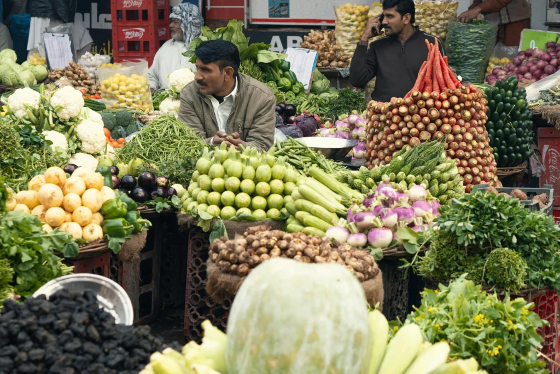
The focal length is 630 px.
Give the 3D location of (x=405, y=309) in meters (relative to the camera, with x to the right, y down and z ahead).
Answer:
(0.71, 0.69, 3.57)

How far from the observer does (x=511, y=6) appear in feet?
26.1

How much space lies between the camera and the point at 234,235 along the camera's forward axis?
3.78 metres

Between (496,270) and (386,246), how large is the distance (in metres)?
0.71

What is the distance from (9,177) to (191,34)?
5247 millimetres

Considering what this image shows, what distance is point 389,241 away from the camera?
3.40m

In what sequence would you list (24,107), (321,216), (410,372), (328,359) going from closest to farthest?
(328,359) → (410,372) → (321,216) → (24,107)

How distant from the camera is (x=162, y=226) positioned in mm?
4309

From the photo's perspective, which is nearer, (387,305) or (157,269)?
(387,305)

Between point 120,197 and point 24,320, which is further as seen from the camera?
point 120,197

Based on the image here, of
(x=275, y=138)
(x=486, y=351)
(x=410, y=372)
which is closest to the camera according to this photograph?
(x=410, y=372)

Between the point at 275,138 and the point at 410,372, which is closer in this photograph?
the point at 410,372

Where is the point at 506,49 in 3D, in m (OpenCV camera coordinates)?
(2.82, -1.71, 7.88)

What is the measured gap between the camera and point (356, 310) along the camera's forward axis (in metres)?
1.50

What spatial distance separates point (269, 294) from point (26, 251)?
1.59 m

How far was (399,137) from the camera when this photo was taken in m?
4.47

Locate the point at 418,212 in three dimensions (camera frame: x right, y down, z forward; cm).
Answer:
(78, 14, 359)

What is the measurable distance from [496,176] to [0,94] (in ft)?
22.1

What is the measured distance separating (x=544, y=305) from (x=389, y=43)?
13.3 feet

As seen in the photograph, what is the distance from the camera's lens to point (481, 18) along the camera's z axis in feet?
25.4

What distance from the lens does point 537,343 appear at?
2328mm

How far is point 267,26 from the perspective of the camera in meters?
8.99

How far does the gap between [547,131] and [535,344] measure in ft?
13.2
